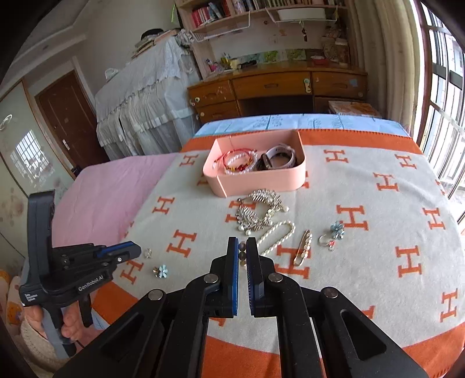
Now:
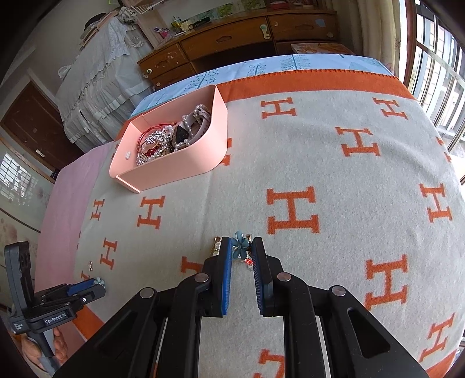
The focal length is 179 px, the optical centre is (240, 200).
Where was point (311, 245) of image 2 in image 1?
[365, 237]
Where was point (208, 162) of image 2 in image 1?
[295, 184]
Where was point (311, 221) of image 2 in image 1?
[363, 224]
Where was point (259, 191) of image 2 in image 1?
[332, 205]
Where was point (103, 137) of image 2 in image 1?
[134, 150]
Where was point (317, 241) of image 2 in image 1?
[368, 235]
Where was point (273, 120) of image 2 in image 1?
[334, 164]
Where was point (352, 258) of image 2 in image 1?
[387, 244]
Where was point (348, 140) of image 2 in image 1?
[380, 181]
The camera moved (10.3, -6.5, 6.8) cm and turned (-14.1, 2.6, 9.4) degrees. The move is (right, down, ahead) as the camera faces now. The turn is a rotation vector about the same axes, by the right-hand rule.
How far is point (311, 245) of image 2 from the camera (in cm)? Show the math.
In image 1: (365, 237)
Lens distortion: too large to triangulate
Depth by eye ≈ 13.7 cm
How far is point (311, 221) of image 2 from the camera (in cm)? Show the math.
In image 1: (363, 224)
Lens distortion: too large to triangulate
Depth by eye ≈ 14.5 cm
